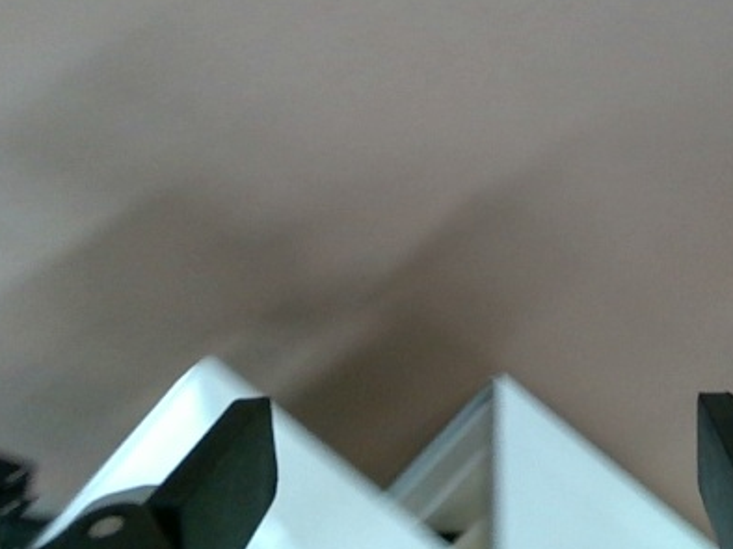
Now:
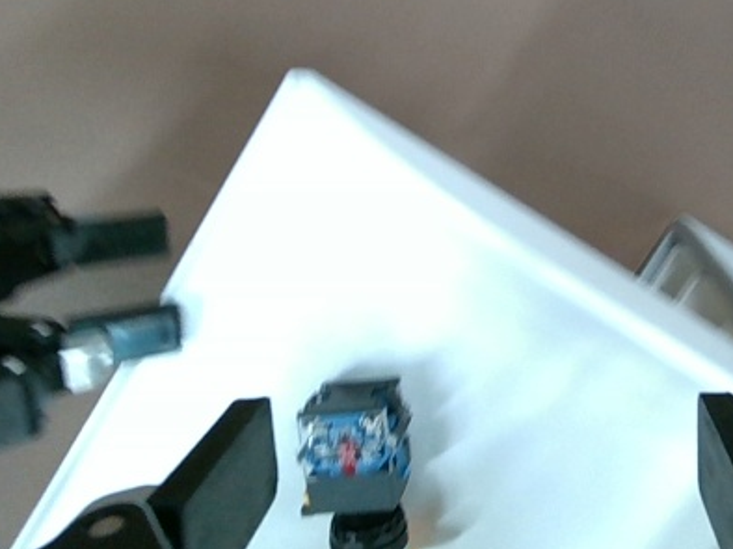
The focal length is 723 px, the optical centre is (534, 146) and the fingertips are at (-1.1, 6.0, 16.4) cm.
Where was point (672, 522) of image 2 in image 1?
out of view
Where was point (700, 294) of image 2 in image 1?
[466, 487]
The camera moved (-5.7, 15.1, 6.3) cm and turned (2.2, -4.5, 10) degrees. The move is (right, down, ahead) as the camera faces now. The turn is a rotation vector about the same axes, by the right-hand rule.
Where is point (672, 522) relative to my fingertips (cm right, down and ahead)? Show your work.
Match in image 1: out of view, so can't triangulate
Depth by eye ≈ 29.1 cm
Right of the camera ≈ 5.6 cm
Down from the camera ≈ 15.3 cm
From the fingertips = (right, down, depth) - fingertips = (5.6, 15.3, 29.1) - (-1.1, 6.0, 16.4) = (6.7, 9.3, 12.7) cm
Between the fingers? no
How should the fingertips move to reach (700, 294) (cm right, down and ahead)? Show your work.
Match in image 1: (466, 487)
Lens distortion: small
With the camera's turn undone = (466, 487) rotated by (-2.2, 4.5, -10) degrees = (586, 523)
Parallax in y = 523 - 294 = 229 px
Pixels from centre = 523 - 146 = 377 px
Depth = (focal length × move down - pixels from centre × move ahead) / parallax = (723 × 15.1 - 377 × 6.3) / 229 = (10917.3 - 2375.1) / 229 = 8542.2 / 229 = 37.3 cm
Right of the camera = (x - centre x) × depth / focal length = (700 - 534) × 37.3 / 723 = 8.6 cm
Down from the camera = (y - centre y) × depth / focal length = (294 - 146) × 37.3 / 723 = 7.6 cm
From the fingertips = (right, down, depth) - fingertips = (8.6, 7.6, 37.3) - (-1.1, 6.0, 16.4) = (9.7, 1.6, 20.9) cm
Between the fingers? no
